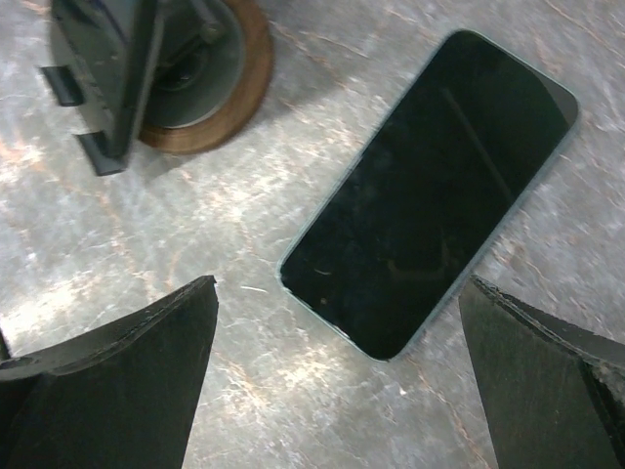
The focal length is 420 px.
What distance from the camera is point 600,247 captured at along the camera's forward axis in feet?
0.573

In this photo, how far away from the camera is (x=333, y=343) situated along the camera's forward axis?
20.4 centimetres

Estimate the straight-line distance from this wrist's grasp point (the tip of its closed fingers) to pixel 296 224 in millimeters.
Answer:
67

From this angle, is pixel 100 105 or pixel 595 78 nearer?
pixel 595 78

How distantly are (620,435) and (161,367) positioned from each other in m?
0.095

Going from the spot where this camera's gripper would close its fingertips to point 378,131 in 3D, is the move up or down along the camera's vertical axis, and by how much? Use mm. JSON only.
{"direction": "up", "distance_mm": 65}

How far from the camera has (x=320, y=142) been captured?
0.680 feet

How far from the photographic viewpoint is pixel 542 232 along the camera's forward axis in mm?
181

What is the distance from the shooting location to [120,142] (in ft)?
0.664

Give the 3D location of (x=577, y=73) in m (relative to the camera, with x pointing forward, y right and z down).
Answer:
(0.178, 0.118, -0.071)

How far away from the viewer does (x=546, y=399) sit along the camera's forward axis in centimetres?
8.3

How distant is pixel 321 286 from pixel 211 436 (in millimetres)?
99

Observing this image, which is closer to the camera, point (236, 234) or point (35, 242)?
point (236, 234)

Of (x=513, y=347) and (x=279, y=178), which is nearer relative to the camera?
(x=513, y=347)

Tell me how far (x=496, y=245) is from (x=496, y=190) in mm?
25

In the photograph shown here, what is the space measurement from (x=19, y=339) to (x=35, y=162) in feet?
0.330

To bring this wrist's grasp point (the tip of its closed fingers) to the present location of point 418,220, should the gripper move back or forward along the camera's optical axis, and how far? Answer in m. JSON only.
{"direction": "forward", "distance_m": 0.039}

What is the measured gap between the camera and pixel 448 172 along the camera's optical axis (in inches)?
7.30

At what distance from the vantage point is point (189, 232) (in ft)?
0.735

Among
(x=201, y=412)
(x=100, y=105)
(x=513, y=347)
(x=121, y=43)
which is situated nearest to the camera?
(x=513, y=347)

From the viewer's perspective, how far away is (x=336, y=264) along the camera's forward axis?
196 mm

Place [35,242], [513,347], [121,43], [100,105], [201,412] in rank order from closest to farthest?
[513,347], [121,43], [100,105], [201,412], [35,242]

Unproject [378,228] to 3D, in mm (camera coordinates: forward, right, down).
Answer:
(192, 31, -3)

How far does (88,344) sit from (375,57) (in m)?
0.173

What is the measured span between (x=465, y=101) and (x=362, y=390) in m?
0.142

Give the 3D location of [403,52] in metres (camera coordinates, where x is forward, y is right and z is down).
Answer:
(0.198, 0.044, -0.087)

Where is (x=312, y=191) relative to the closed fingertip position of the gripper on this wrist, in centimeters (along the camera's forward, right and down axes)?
(5.9, -0.9, -3.8)
